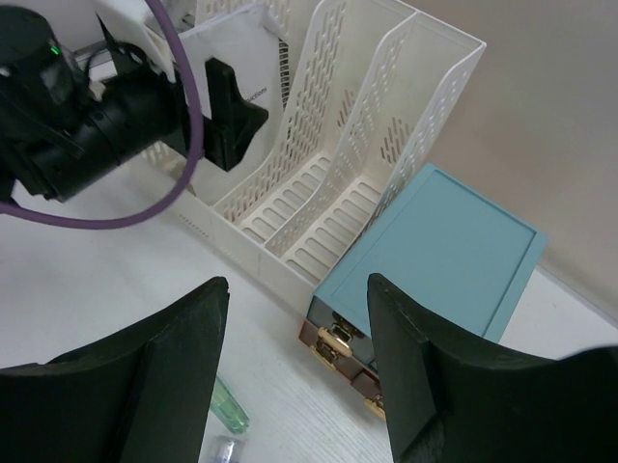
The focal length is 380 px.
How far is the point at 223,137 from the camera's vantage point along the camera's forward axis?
12.62 inches

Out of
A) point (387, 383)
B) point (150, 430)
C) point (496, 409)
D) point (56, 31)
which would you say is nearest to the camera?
point (496, 409)

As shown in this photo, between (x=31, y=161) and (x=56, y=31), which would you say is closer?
(x=31, y=161)

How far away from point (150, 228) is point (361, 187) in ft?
1.06

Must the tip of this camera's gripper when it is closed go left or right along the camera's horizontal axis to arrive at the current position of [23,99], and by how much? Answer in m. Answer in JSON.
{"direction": "left", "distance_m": 0.159}

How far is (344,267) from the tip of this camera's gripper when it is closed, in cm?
22.4

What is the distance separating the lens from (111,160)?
0.28 meters

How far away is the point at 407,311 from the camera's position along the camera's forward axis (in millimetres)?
104

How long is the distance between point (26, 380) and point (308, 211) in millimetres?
467

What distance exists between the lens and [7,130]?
0.746 ft

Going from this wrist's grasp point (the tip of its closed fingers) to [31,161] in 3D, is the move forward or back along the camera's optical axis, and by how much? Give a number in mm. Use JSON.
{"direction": "forward", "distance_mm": 98}

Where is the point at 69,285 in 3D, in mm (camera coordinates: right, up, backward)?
(-304, -64, -475)

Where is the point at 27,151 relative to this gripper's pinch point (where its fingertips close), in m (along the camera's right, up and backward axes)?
(-0.178, 0.072, -0.094)

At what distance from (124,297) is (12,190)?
238 millimetres

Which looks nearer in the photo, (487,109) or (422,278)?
(422,278)

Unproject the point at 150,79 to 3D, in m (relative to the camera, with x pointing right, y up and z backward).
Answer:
(-0.124, 0.119, -0.292)

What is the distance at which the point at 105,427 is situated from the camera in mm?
62

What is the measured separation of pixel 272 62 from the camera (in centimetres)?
46.2

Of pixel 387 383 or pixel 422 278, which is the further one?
pixel 422 278

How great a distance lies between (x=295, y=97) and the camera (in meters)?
0.46

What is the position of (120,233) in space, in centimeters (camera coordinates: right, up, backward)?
(-26.3, 0.0, -52.3)

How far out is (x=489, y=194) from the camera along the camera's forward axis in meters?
0.59

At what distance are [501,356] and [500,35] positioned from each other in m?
0.49

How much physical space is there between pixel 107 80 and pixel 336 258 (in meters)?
0.35

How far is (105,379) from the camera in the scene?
6.2 centimetres

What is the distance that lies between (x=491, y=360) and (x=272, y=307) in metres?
0.44

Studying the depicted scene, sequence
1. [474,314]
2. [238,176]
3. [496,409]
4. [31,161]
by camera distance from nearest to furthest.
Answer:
[496,409] → [31,161] → [474,314] → [238,176]
